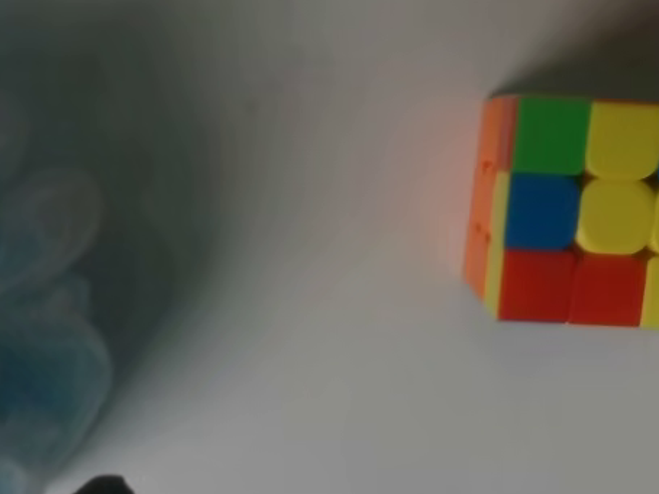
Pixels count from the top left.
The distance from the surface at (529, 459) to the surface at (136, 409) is 0.13 m.
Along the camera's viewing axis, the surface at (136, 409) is 0.28 m out.
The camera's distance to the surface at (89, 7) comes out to 0.26 m.
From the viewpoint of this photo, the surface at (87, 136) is 0.27 m away.
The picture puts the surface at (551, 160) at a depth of 0.21 m.
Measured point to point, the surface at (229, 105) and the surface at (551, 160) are 0.10 m apart.
